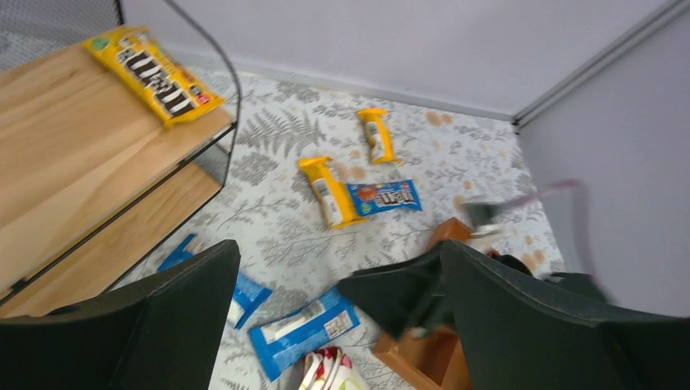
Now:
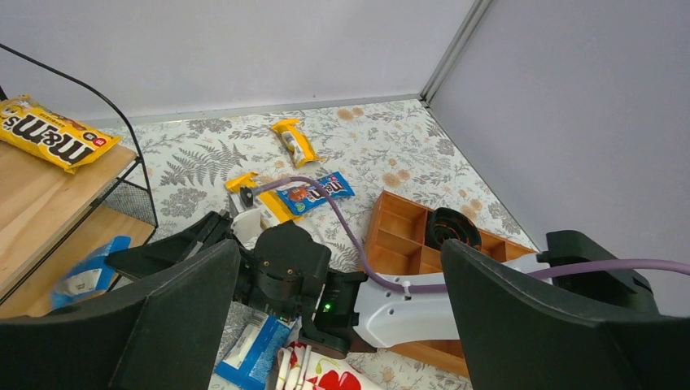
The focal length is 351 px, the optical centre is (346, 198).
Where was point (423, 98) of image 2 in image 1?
[515, 122]
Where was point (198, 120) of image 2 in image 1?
[289, 83]
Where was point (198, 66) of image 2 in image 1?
[307, 28]
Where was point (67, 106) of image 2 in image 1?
[169, 33]
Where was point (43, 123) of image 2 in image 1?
[156, 64]
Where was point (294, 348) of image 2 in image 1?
[324, 359]
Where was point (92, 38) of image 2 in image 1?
out of view
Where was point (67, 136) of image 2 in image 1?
[174, 85]
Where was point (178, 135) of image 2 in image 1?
[265, 94]
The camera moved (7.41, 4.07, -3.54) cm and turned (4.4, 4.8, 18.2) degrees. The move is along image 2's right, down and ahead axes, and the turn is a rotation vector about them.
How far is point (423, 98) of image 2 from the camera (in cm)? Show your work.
In image 1: (515, 122)
Lens distortion: small
Without the rotation = (515, 122) rotated by (-4.4, -4.8, -18.2) degrees = (452, 110)
Parallax in x = 452 - 423 = 29 px
Pixels from centre = 452 - 346 = 106 px
Depth = (focal length * move right - pixels from centre * move ahead) / parallax = (351 * 7.41 - 106 * (-3.54)) / 29 = (2600.91 - (-375.24)) / 29 = 2976.15 / 29 = 102.6 cm
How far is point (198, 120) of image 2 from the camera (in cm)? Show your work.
In image 1: (289, 83)
Lens distortion: small
Without the rotation = (289, 83) rotated by (-4.4, -4.8, -18.2) degrees = (231, 138)
Parallax in x = 231 - 198 = 33 px
Pixels from centre = 231 - 346 = -115 px
Depth = (focal length * move right - pixels from centre * move ahead) / parallax = (351 * 7.41 - (-115) * (-3.54)) / 33 = (2600.91 - 407.1) / 33 = 2193.81 / 33 = 66.5 cm
